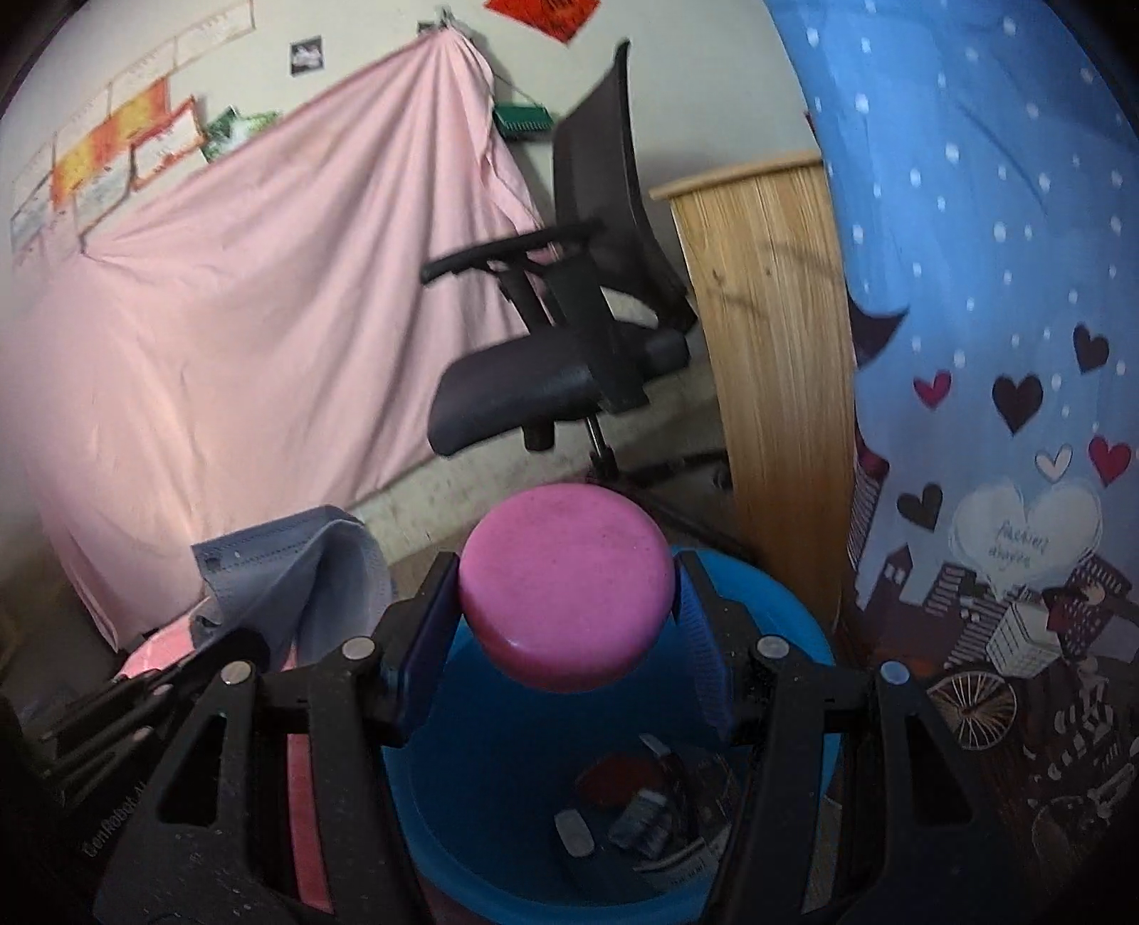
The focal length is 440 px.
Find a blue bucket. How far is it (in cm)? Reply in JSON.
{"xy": [480, 782], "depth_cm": 24.9}
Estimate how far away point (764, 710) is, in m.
0.06
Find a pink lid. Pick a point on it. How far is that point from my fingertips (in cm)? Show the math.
Where the fingertips would meet: at (565, 573), depth ≈ 12.9 cm
Pink lid: at (567, 579), depth ≈ 9.7 cm
Forward = object depth - fingertip depth = 9.7 - 12.9 = -3.2 cm
Right of the fingertips ≈ 0.0 cm
Down from the fingertips ≈ -0.8 cm
Distance = √(forward² + right² + down²) = √((-3.2)² + 0.0² + (-0.8)²) = 3.3 cm
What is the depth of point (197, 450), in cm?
88.5
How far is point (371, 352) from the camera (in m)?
1.01
